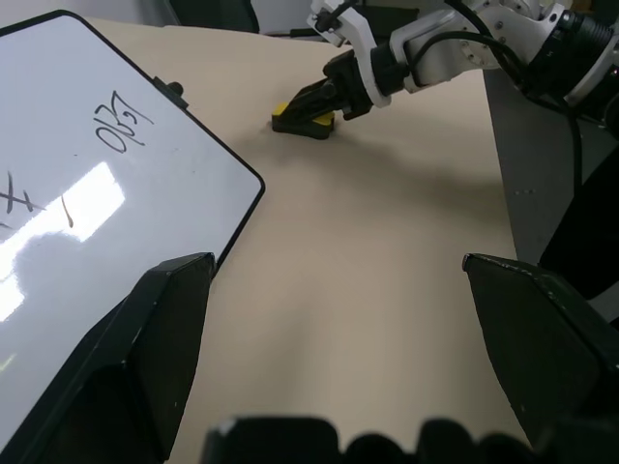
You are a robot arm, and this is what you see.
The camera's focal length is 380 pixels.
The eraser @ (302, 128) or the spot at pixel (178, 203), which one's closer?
the spot at pixel (178, 203)
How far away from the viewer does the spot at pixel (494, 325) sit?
~0.088m
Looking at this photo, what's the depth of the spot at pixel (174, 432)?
~0.072m
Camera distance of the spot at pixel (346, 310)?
~0.260m
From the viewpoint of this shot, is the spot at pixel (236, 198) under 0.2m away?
no
